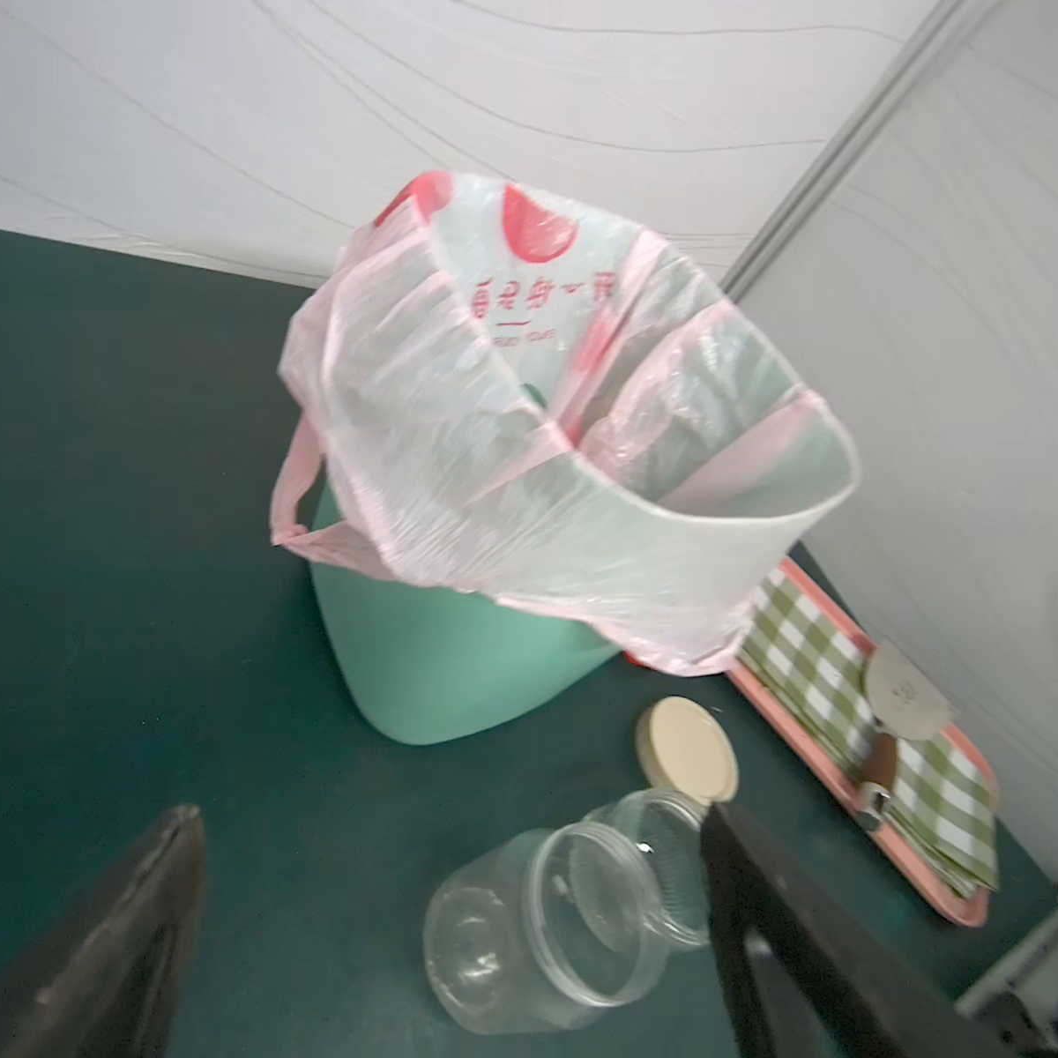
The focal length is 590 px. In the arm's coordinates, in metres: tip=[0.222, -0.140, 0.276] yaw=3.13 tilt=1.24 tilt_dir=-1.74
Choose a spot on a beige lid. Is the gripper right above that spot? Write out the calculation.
Beige lid: at (686, 755)
Where the gripper would land: (218, 1004)
Gap right in the picture ≈ 0.308 m
Gap up in the picture ≈ 0.150 m
Picture right, in the arm's axes = (cos(yaw), sin(yaw)) = (cos(3.13), sin(3.13)) = (-1.000, 0.012)
Picture up, in the arm's axes = (-sin(yaw), cos(yaw)) = (-0.012, -1.000)
Move = gap right × picture right + gap up × picture up = 0.308 × (-1.000, 0.012) + 0.150 × (-0.012, -1.000) = (-0.310, -0.146) m
Goal = tip + move = (0.222, -0.140) + (-0.310, -0.146) = (-0.088, -0.286) m
Length of the move = √((-0.310)² + (-0.146)²) = 0.343 m
Lined up (within 0.02 m)? 0.343 ≥ 0.02, so no
